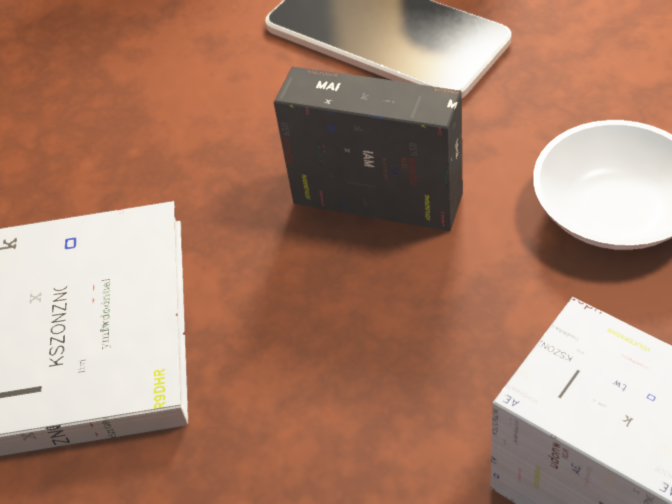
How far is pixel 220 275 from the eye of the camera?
1.796 feet

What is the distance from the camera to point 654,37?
0.632 meters

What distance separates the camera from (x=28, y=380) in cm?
49.7

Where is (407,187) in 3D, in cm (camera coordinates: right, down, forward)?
(3.6, -3.3, 53.4)

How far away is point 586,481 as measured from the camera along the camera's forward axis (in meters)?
0.396

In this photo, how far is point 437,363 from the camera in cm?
49.9

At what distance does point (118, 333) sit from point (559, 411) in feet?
0.726

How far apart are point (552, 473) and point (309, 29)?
0.349 m

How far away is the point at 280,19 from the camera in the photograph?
665 mm

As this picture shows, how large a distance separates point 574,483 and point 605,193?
19.7 cm

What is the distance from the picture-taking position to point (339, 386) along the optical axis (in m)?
0.497

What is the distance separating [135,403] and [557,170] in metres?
0.247

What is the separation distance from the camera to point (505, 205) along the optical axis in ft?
1.831

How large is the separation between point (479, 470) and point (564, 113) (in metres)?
0.232

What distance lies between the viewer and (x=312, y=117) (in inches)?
20.32

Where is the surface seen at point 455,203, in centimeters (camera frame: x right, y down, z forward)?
(6.2, -2.5, 54.9)

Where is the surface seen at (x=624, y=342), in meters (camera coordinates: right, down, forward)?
(0.113, 0.036, 0.411)
